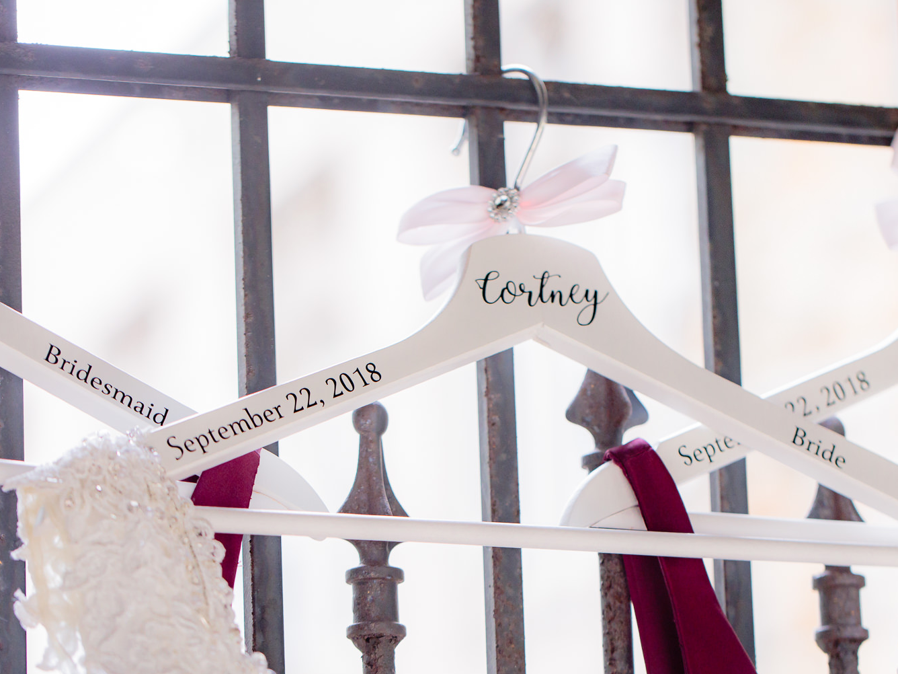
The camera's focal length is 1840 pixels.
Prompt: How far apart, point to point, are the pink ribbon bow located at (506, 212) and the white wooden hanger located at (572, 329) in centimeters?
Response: About 7.9 centimetres.

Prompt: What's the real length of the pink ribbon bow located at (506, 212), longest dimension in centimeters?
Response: 11.1 centimetres.

